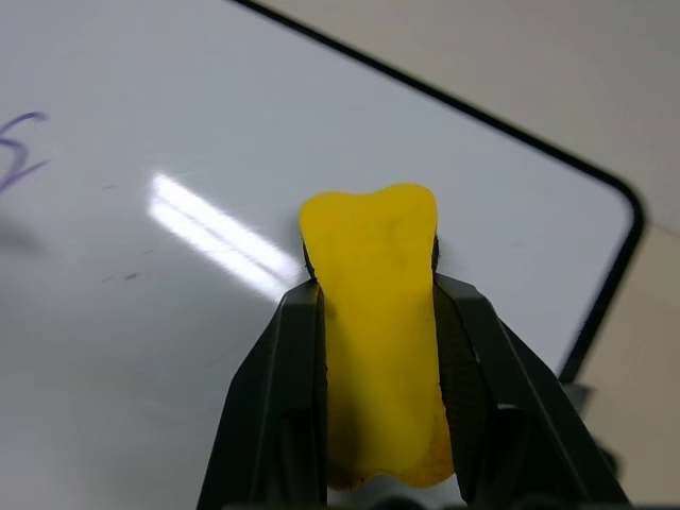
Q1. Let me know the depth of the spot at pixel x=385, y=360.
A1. 9.1 centimetres

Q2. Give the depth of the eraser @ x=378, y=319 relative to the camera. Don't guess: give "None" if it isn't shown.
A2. 9.4 centimetres

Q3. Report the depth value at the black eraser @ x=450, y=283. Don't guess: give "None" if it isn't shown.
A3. None

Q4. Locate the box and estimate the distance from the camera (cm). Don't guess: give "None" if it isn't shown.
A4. None

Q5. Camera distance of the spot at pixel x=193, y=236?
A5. 12.5 centimetres

